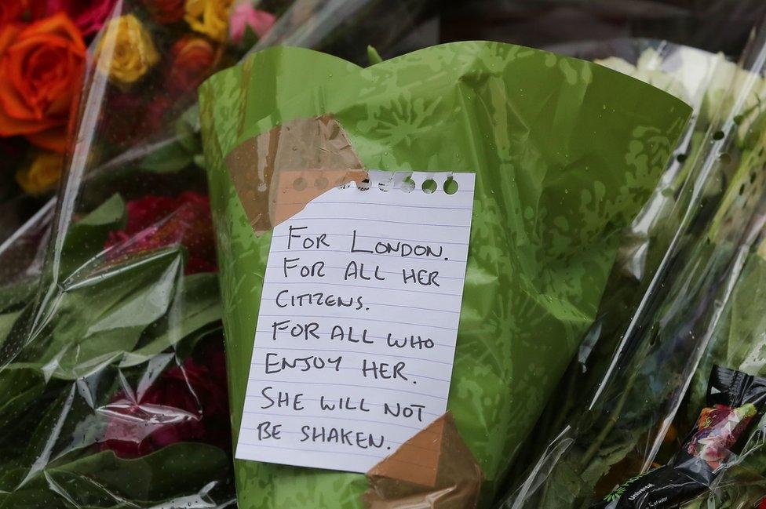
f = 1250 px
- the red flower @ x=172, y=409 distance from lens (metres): 0.51
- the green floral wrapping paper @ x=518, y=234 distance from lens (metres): 0.47
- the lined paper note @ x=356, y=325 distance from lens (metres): 0.46
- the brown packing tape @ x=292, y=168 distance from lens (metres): 0.48
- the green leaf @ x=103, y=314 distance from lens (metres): 0.52
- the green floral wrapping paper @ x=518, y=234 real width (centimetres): 19
